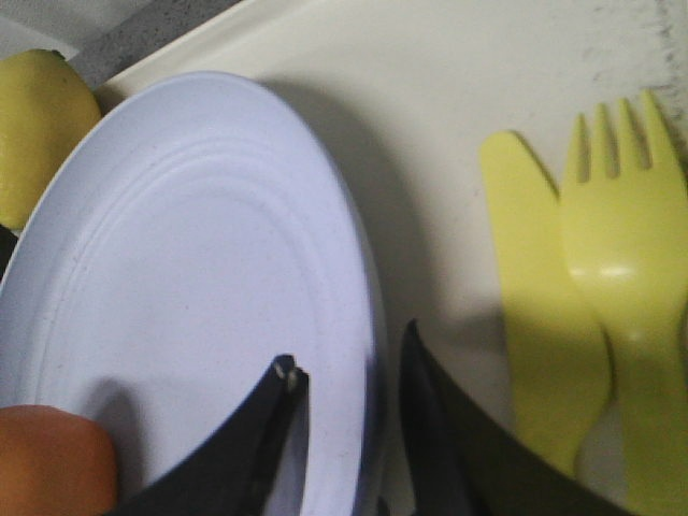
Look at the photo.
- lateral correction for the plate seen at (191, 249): left
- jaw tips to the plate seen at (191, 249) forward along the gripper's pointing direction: 0.10 m
